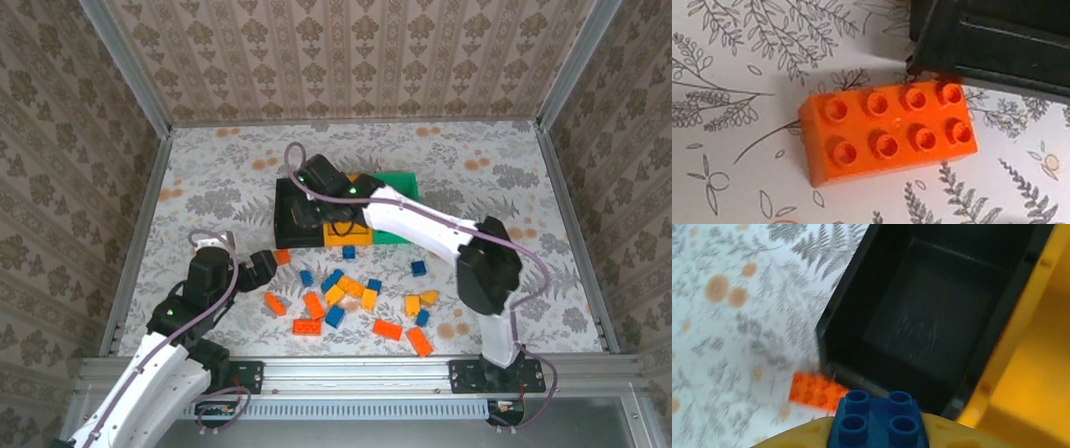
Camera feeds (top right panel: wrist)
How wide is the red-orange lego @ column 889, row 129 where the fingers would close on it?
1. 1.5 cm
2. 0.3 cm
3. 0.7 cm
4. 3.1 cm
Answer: 4
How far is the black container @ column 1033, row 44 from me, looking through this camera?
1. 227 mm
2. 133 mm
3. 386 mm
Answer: 1
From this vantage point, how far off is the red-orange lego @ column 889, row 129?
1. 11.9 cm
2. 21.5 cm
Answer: 2
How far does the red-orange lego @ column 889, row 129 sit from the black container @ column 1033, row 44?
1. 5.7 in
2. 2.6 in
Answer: 2
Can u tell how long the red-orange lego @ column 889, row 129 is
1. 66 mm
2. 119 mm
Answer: 1
